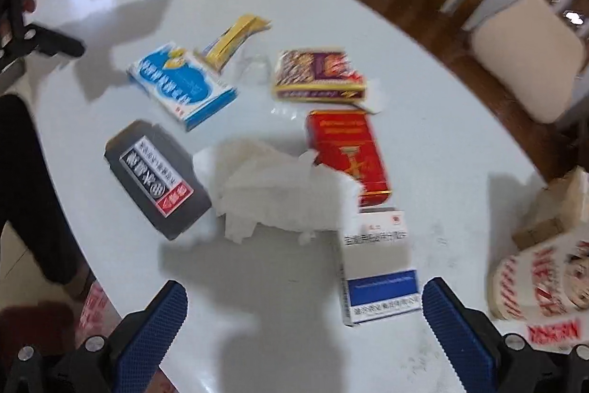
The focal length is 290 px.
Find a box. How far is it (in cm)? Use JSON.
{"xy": [380, 285], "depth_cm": 20.6}
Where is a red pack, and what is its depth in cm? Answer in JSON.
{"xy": [341, 137], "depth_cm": 24.4}
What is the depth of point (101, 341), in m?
0.061
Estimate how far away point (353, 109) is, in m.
0.286
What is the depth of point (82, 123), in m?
0.224
